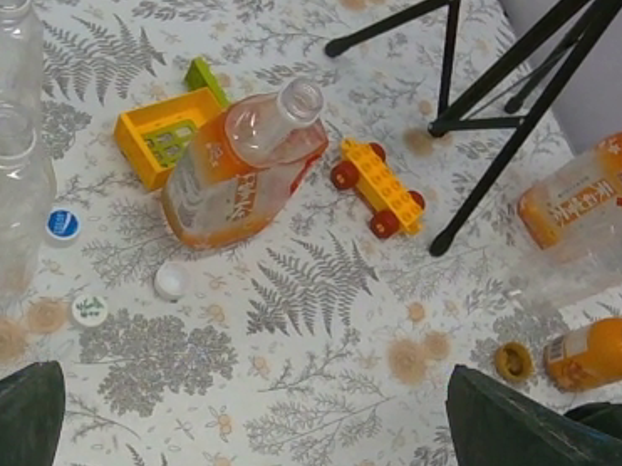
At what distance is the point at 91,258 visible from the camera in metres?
0.537

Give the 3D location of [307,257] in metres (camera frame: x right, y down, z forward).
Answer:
(-0.004, 0.024, 0.633)

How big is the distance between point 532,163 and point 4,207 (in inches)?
25.77

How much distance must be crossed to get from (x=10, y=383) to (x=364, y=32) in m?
0.663

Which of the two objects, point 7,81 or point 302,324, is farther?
point 302,324

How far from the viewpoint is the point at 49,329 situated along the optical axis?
496 millimetres

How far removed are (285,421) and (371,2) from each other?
536mm

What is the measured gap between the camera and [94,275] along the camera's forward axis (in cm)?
53.2

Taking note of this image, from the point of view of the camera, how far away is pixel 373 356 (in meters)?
0.617

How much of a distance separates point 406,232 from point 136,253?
28.3cm

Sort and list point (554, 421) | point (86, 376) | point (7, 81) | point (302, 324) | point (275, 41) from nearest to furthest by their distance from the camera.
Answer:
point (554, 421), point (7, 81), point (86, 376), point (302, 324), point (275, 41)

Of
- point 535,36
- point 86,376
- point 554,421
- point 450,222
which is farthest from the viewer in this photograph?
point 450,222

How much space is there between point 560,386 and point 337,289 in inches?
10.60

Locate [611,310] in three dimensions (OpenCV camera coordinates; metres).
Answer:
(0.353, 0.093, 0.795)

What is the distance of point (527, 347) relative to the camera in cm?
70.7

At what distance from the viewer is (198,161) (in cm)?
47.9

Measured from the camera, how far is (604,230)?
62.9cm

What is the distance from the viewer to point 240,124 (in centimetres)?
46.8

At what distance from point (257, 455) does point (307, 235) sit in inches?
8.61

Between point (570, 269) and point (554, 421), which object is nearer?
point (554, 421)

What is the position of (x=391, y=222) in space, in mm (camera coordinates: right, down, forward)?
(79, -10, 670)

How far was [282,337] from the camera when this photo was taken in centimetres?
58.3

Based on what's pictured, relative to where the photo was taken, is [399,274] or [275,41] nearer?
[399,274]
